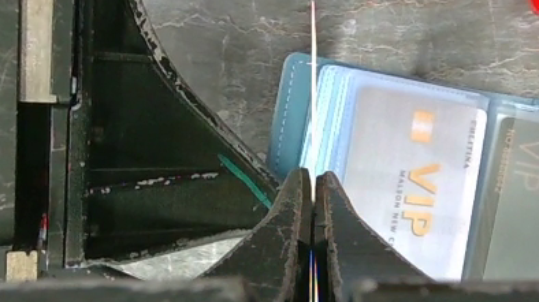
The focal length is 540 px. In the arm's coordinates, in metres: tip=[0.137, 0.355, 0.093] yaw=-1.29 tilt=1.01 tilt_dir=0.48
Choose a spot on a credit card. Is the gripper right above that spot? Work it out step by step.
Credit card: pixel (412, 164)
Spot straight below the gripper: (361, 181)
Offset right in the image ≈ 0.020 m
Offset up in the image ≈ 0.007 m
Image right, in the arm's axes = (cos(yaw), sin(yaw)) = (cos(-1.29), sin(-1.29)) = (0.277, -0.961)
Image up, in the arm's axes = (-sin(yaw), cos(yaw)) = (0.961, 0.277)
Move = offset right · image right + offset up · image up = 0.020 · (0.277, -0.961) + 0.007 · (0.961, 0.277) = (0.012, -0.017) m
Target = tip + move = (0.137, 0.355) + (0.012, -0.017) = (0.149, 0.338) m
Length of the move = √(0.012² + (-0.017)²) = 0.021 m
Lined up (within 0.02 m)? 0.021 ≥ 0.02, so no
